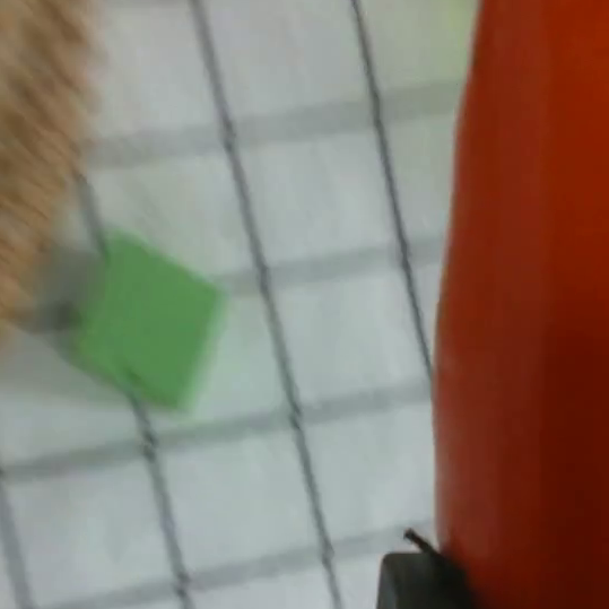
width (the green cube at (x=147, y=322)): 37 mm.
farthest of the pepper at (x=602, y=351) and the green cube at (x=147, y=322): The green cube.
